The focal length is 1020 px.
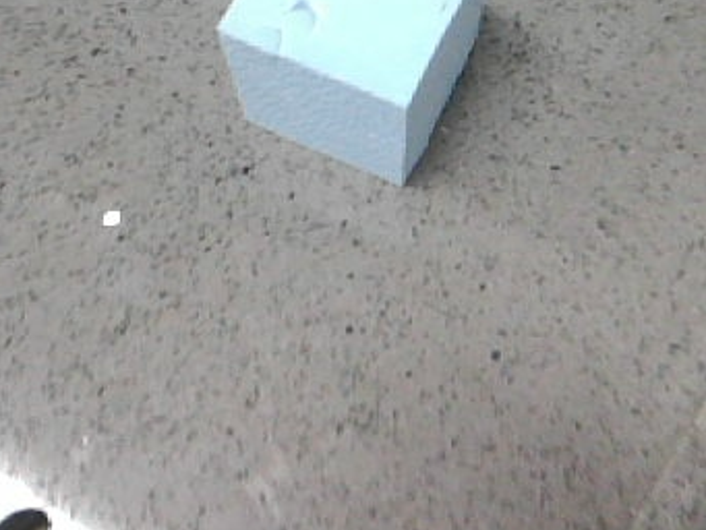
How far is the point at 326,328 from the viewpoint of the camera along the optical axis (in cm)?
32.5

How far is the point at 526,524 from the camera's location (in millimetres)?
305

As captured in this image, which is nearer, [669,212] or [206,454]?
[206,454]

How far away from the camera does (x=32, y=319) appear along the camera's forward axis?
0.328 m

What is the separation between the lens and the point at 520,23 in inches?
14.04

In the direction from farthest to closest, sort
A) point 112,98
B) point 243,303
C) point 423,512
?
point 112,98 > point 243,303 > point 423,512

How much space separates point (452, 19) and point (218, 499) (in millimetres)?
158

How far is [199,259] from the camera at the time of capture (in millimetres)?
333

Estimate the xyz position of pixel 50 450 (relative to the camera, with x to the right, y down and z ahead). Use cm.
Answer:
(-9.3, 5.7, 31.5)

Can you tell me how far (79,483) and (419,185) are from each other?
0.143m

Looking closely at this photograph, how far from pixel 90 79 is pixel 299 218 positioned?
0.088 m

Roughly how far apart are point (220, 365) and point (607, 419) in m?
0.122

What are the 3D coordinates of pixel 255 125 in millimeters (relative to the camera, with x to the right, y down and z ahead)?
(-33, -47, 347)

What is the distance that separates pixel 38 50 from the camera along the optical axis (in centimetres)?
35.7

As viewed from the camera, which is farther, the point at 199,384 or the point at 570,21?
the point at 570,21

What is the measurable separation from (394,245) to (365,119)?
0.164 feet

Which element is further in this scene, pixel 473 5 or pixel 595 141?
pixel 595 141

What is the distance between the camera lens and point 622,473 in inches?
12.17

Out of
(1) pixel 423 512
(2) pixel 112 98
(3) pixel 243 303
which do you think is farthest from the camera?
(2) pixel 112 98

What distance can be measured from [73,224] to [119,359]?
0.049 meters

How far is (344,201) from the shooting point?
33.8cm

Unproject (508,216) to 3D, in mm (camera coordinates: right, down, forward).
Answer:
(51, -16, 335)

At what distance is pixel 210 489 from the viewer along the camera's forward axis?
1.017 ft
